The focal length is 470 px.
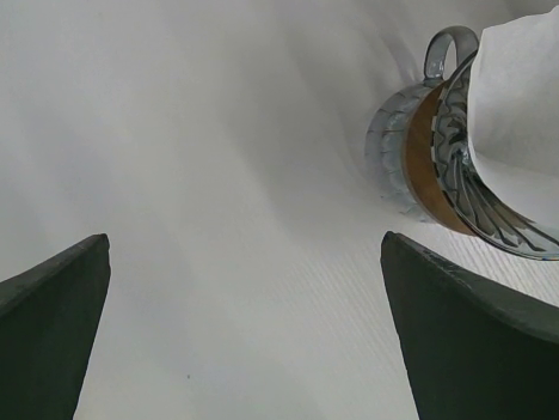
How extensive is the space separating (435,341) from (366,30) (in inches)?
12.85

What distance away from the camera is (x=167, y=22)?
1.237ft

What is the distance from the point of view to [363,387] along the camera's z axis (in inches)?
15.19

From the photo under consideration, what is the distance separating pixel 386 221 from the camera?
385 millimetres

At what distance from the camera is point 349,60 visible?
1.254ft

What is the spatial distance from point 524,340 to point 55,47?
0.41 meters

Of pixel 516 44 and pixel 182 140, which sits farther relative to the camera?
pixel 182 140

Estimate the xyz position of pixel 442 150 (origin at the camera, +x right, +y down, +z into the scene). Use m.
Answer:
(0.078, -0.029, 0.226)

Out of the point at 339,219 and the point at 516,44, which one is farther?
the point at 339,219

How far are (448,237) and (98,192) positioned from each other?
11.35 inches

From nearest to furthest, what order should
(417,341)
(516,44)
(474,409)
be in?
(474,409)
(417,341)
(516,44)

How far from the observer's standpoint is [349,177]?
383 millimetres

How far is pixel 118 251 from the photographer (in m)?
0.38

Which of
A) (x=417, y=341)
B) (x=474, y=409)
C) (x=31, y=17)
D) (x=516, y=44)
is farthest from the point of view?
(x=31, y=17)

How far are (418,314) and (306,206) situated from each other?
0.26 meters

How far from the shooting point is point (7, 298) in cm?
9.1

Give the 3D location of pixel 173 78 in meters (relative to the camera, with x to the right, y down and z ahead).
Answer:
(-0.088, -0.109, 0.378)

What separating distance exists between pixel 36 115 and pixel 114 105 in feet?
0.22

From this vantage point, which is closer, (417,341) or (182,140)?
(417,341)

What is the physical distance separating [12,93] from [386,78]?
0.31 meters

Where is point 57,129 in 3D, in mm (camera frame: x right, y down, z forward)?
(-185, -67, 375)

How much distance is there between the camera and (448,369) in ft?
0.34

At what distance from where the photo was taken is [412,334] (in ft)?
0.41
